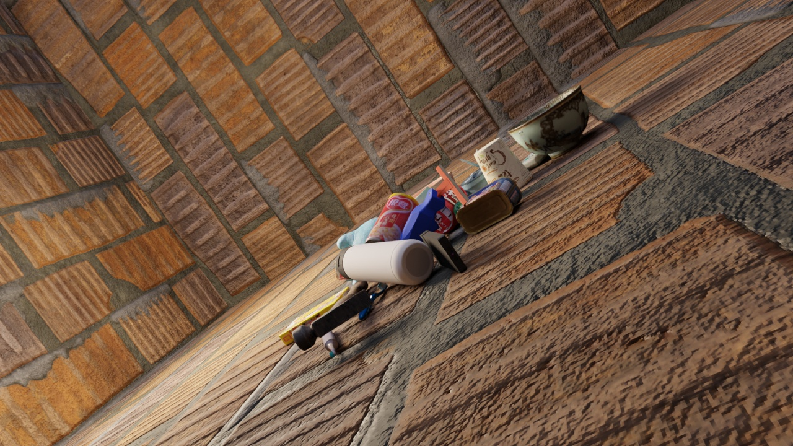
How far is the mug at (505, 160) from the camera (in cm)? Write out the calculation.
Opposite edges: (486, 144), (522, 187)
Real size across the view ≈ 10.9 cm
Apparent size = √((522 − 486)² + (187 − 144)²) = 56 px
Focal length ≈ 570 px
Depth = focal length × real size ÷ apparent size = 570 × 10.9 ÷ 56 = 110.9 cm
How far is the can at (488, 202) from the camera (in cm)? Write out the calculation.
Opposite edges: (460, 224), (519, 188)
Real size across the view ≈ 11.3 cm
Apparent size = √((519 − 460)² + (224 − 188)²) = 69 px
Depth = focal length × real size ÷ apparent size = 570 × 11.3 ÷ 69 = 93.3 cm
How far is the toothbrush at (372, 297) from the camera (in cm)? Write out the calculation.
Opposite edges: (384, 283), (358, 319)
Real size across the view ≈ 7.2 cm
Apparent size = √((384 − 358)² + (319 − 283)²) = 44 px
Depth = focal length × real size ÷ apparent size = 570 × 7.2 ÷ 44 = 93.3 cm
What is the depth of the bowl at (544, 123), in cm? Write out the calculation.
Opposite edges: (516, 142), (584, 95)
Real size across the view ≈ 16.0 cm
Apparent size = √((584 − 516)² + (142 − 95)²) = 83 px
Depth = focal length × real size ÷ apparent size = 570 × 16.0 ÷ 83 = 109.9 cm
